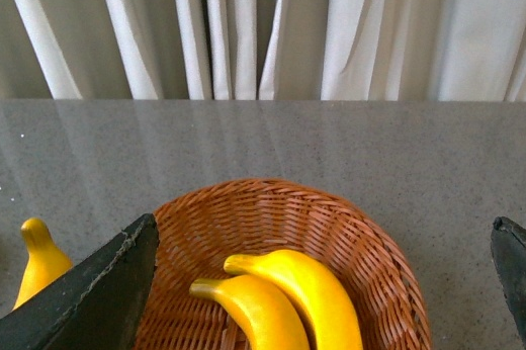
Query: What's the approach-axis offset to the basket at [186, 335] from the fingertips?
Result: about 0.116 metres
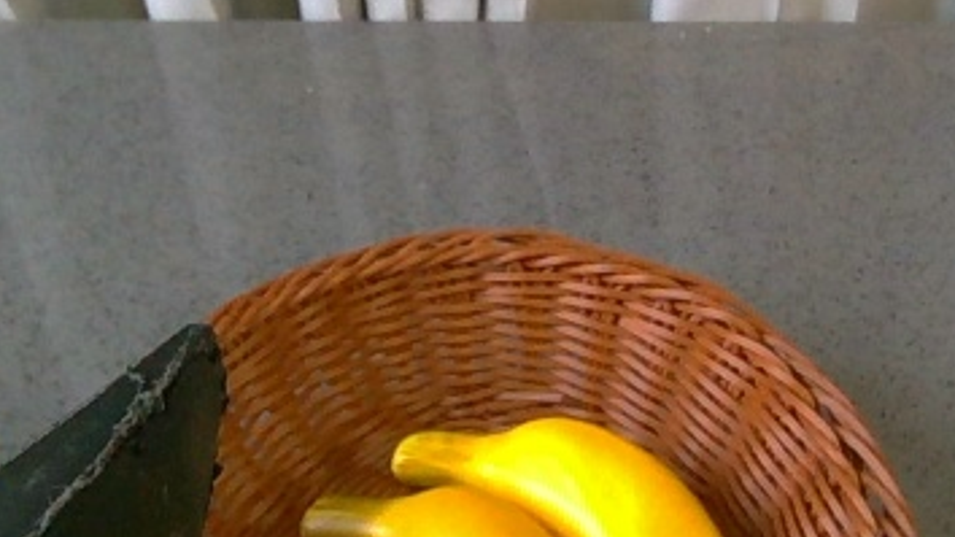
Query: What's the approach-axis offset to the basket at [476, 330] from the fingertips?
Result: about 0.214 metres
